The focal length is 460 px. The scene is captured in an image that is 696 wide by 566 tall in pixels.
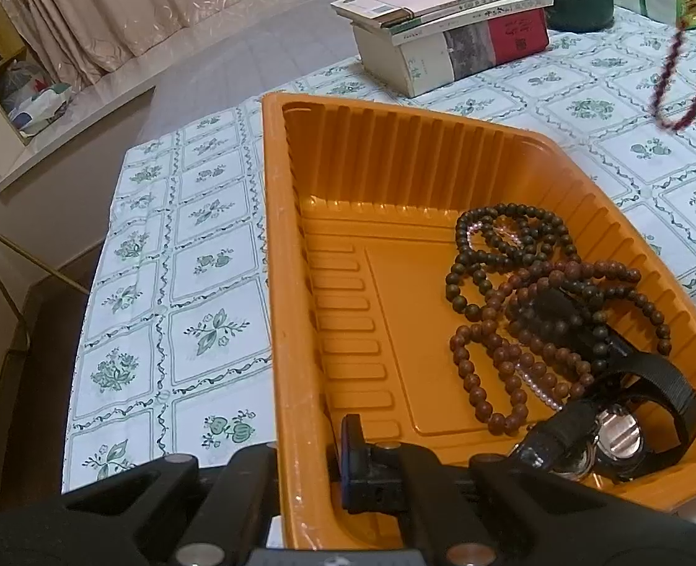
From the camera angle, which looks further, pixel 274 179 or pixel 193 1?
pixel 193 1

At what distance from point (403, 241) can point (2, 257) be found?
1.517 meters

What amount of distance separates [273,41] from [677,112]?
0.776 meters

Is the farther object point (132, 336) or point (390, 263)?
point (132, 336)

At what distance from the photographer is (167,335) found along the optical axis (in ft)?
1.125

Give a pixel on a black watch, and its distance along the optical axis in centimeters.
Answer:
(640, 413), 17.7 centimeters

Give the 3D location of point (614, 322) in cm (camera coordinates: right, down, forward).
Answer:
(13.5, 1.8, 20.6)

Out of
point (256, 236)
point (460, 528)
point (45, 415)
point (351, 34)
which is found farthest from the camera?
point (45, 415)

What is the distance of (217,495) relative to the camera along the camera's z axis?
75 millimetres

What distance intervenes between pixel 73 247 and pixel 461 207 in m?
1.508

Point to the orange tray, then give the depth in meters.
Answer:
(564, 165), 0.263 meters

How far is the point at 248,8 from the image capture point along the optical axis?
1.414 metres

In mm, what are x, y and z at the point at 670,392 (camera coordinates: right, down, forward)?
(126, 40, 144)

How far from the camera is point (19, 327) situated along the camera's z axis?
4.118 feet

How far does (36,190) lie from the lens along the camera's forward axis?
1.240 meters

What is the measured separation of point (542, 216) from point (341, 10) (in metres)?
0.420

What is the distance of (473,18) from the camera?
0.452 metres

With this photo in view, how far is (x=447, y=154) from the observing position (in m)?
0.284

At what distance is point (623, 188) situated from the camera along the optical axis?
30.5 cm
